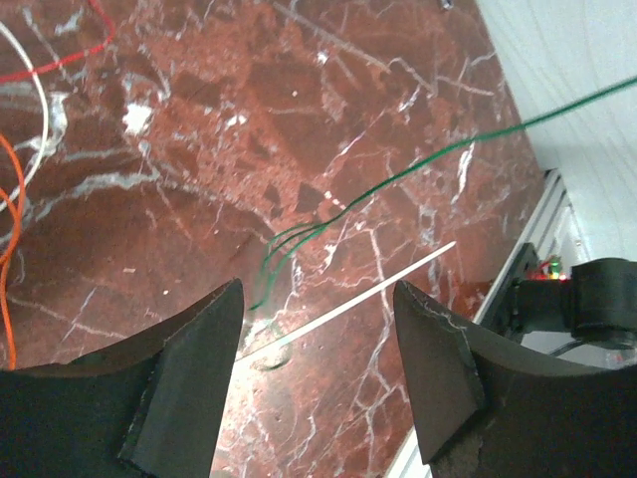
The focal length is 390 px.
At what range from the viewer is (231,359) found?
13.4 centimetres

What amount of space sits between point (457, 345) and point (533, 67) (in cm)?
66.0

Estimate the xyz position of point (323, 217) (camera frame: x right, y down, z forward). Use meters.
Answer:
(0.003, -0.018, 0.308)

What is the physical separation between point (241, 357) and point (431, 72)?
1.214 ft

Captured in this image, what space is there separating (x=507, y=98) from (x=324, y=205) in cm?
40.8

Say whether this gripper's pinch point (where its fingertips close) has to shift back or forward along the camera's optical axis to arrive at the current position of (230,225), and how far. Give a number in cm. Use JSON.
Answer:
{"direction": "forward", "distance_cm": 10.5}

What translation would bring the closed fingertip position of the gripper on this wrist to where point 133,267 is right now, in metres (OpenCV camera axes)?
(-0.096, -0.003, 0.064)

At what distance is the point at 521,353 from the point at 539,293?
0.418m

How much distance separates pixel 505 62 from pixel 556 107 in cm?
10.8

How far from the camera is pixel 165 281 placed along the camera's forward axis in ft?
0.735

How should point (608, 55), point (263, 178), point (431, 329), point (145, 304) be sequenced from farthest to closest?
point (608, 55), point (263, 178), point (145, 304), point (431, 329)

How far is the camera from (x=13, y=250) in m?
0.181

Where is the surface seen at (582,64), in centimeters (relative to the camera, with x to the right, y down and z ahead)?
(38.1, -25.5, 55.8)

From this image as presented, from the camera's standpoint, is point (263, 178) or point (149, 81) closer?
point (149, 81)

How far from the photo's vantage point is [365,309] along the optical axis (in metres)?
0.325

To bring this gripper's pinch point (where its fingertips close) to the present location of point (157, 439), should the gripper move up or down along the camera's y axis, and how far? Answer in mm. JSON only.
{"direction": "down", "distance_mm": 21}

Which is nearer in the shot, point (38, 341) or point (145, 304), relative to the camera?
point (38, 341)

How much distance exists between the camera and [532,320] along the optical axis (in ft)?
1.456

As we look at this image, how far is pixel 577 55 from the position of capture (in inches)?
21.86

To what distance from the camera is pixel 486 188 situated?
0.486 m

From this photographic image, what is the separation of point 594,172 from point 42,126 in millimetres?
733

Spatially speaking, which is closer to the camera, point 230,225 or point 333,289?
point 230,225

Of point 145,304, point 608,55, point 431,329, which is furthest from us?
point 608,55

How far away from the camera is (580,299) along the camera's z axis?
1.295ft

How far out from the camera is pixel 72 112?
204mm

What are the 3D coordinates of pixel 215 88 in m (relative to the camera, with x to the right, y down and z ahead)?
(-0.070, -0.102, 0.260)

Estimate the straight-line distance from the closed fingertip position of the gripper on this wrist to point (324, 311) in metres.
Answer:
0.152
